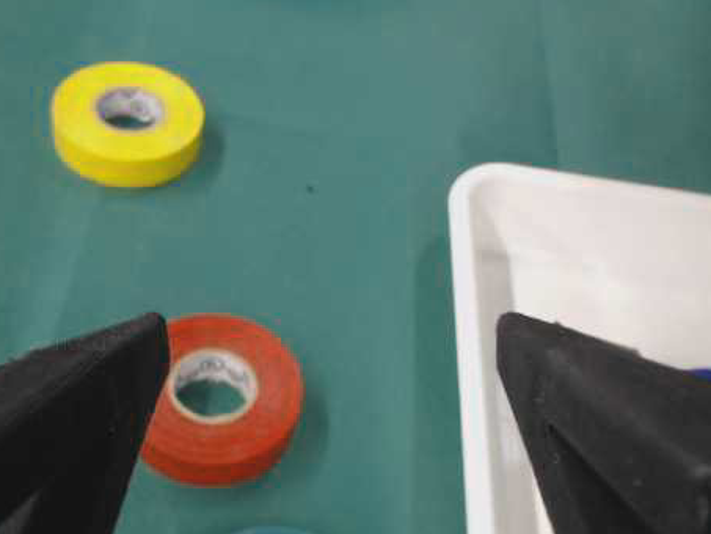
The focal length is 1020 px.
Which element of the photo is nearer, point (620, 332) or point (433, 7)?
point (620, 332)

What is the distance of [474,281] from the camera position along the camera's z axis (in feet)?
1.428

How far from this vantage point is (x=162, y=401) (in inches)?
15.33

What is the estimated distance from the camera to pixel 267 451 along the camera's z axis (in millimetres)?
385

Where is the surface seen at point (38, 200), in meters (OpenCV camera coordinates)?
(-0.143, -0.030, 0.461)

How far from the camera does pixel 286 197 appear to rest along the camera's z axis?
49.3 cm

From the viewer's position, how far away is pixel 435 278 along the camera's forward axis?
479 mm

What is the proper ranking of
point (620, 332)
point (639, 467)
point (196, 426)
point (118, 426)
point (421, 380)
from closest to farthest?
1. point (639, 467)
2. point (118, 426)
3. point (196, 426)
4. point (421, 380)
5. point (620, 332)

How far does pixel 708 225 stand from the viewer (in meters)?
0.494

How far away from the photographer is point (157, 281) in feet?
1.461

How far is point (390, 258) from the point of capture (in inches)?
18.96

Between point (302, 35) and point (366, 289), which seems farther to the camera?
point (302, 35)

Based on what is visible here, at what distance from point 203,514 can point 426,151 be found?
237mm

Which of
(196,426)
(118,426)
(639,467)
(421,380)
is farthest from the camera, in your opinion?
(421,380)

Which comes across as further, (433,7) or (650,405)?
(433,7)

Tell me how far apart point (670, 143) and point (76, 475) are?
508mm

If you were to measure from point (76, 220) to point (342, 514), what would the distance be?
0.591 feet

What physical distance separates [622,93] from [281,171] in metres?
0.223

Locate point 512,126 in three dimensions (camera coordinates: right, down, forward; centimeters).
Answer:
(8.6, -7.7, 56.1)

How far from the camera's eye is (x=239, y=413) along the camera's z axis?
393 millimetres

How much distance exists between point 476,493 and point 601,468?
0.268 metres

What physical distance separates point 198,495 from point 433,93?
27.7 centimetres

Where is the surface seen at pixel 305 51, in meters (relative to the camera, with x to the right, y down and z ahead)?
(-0.028, -0.119, 0.566)
